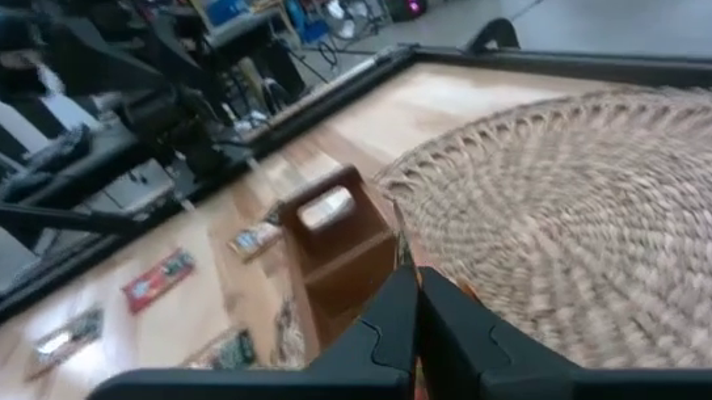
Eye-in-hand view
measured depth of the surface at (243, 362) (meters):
0.301
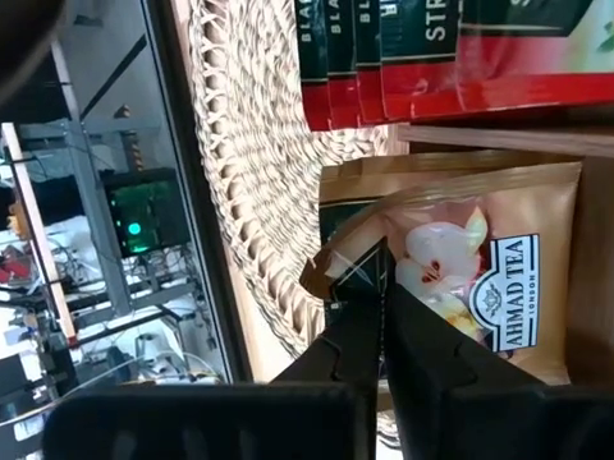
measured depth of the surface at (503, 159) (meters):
0.101
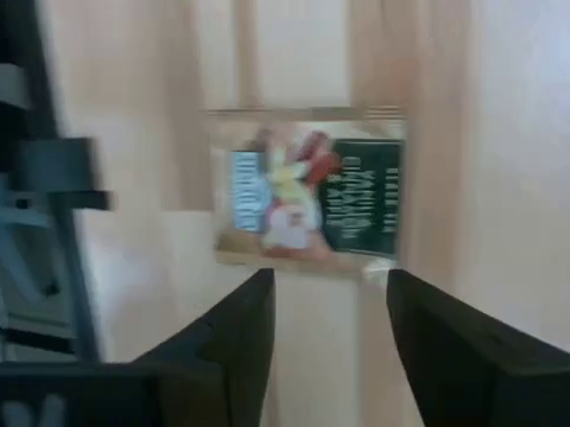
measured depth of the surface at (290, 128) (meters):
0.144
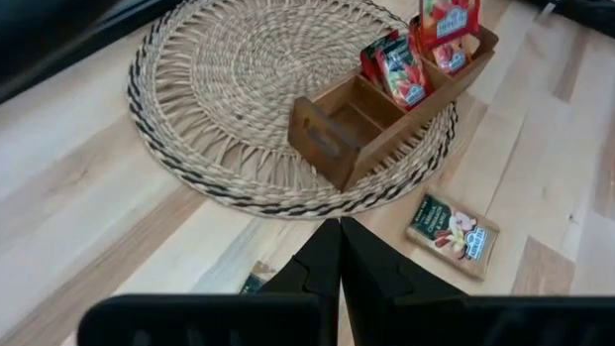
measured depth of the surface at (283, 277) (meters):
0.066
